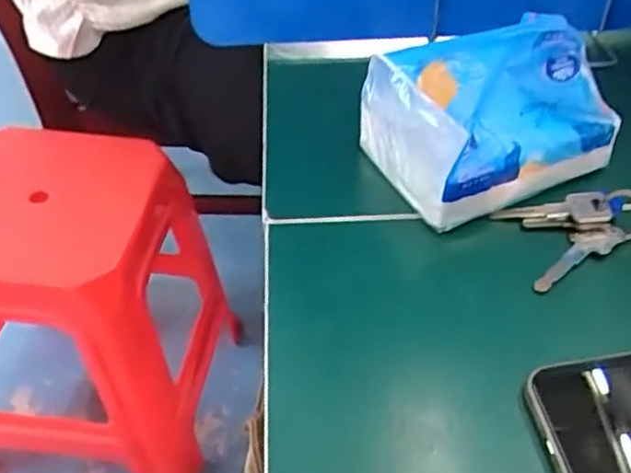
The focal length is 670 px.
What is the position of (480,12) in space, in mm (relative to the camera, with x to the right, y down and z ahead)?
(144, -196, 578)

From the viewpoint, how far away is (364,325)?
359 mm

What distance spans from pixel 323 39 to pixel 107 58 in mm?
497

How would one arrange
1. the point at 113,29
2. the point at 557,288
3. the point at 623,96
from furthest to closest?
the point at 113,29
the point at 623,96
the point at 557,288

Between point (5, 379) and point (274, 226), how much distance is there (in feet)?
3.106

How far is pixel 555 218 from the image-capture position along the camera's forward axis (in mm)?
398

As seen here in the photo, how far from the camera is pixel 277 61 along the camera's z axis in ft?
1.825

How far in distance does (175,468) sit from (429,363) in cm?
74.1

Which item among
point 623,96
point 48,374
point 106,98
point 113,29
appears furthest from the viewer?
point 48,374

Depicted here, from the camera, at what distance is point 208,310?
3.618 ft

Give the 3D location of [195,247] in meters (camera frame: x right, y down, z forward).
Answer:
(-0.190, 0.017, 1.088)

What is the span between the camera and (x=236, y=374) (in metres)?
1.152

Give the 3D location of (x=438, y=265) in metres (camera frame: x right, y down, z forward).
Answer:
(0.071, 0.017, 0.387)

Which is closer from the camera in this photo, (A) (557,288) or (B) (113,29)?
(A) (557,288)

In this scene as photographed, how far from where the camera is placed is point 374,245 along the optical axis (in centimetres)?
39.8

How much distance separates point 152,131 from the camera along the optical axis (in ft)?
3.222

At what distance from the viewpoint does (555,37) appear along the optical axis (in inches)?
15.43

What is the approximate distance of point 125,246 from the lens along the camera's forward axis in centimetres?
96.1

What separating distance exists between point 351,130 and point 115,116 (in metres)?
0.606

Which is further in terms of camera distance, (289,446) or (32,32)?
(32,32)

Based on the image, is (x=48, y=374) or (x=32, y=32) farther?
(x=48, y=374)

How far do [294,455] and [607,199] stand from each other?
9.37 inches

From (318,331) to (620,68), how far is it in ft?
1.156
